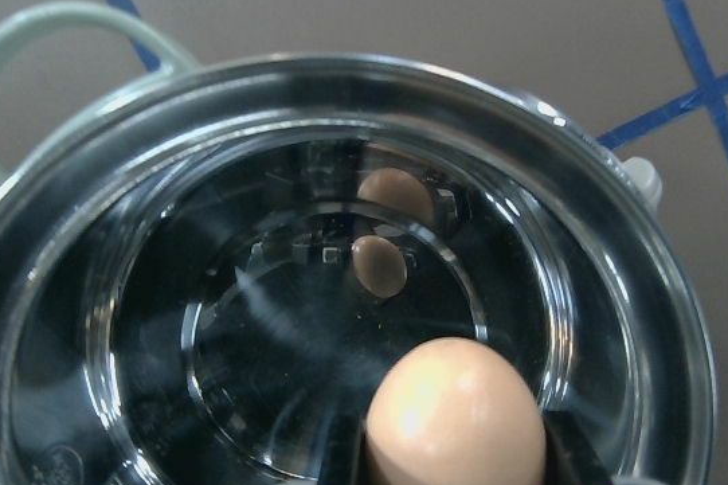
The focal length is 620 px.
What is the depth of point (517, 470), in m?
0.13
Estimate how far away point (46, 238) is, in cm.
17.7
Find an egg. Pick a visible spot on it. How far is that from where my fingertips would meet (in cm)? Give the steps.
Where the fingertips would meet: at (450, 448), depth ≈ 16.0 cm
Egg: at (454, 418), depth ≈ 13.2 cm
Forward = object depth - fingertip depth = 13.2 - 16.0 = -2.8 cm
Right of the fingertips ≈ -0.1 cm
Down from the fingertips ≈ -1.7 cm
Total distance = sqrt(forward^2 + right^2 + down^2) = sqrt((-2.8)^2 + (-0.1)^2 + (-1.7)^2) = 3.3 cm
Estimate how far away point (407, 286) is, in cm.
28.2
